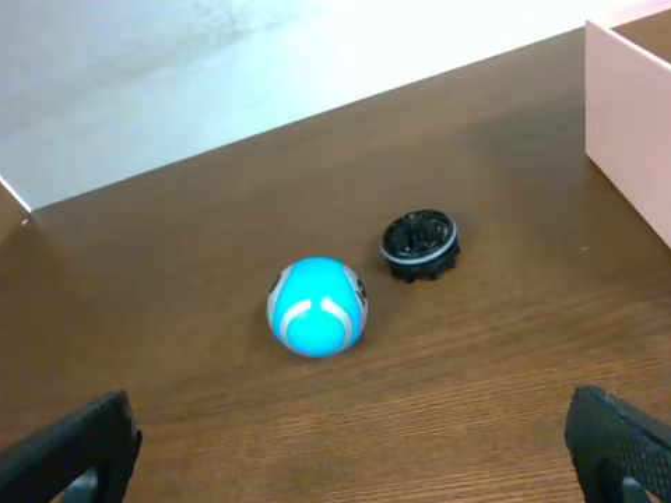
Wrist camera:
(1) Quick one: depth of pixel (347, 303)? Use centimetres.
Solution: 25.6 centimeters
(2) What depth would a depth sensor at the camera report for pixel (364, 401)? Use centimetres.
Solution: 25.1 centimeters
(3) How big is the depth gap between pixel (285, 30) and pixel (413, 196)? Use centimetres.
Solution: 14.8 centimeters
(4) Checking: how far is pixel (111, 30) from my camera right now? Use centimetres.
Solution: 53.5 centimeters
